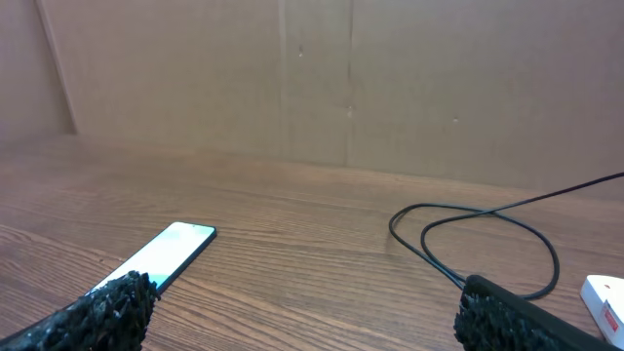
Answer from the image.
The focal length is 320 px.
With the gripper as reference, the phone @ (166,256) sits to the left.
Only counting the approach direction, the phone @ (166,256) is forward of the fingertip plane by 24.5 centimeters.
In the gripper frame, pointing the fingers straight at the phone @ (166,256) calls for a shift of 18.2 centimeters left and 18.9 centimeters down.
